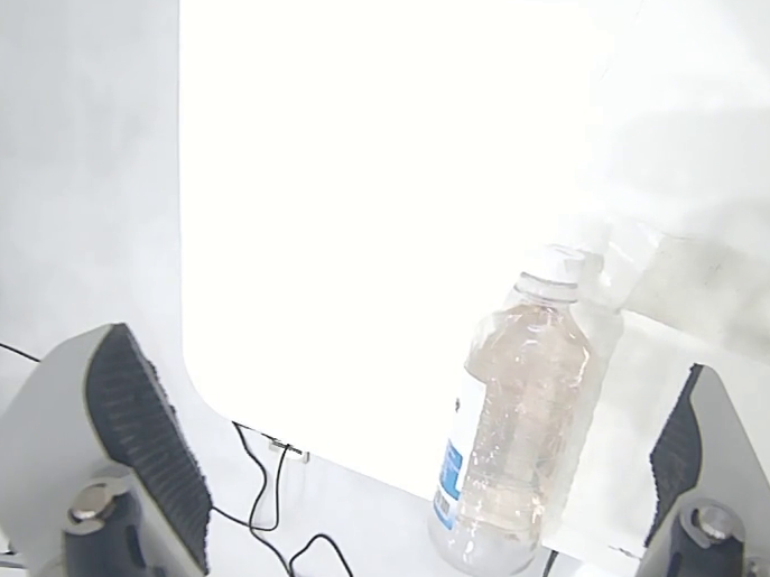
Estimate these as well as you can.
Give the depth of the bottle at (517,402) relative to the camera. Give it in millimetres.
Somewhere near 271 mm.
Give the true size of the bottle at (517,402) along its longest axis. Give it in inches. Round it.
Somewhere around 7 in.
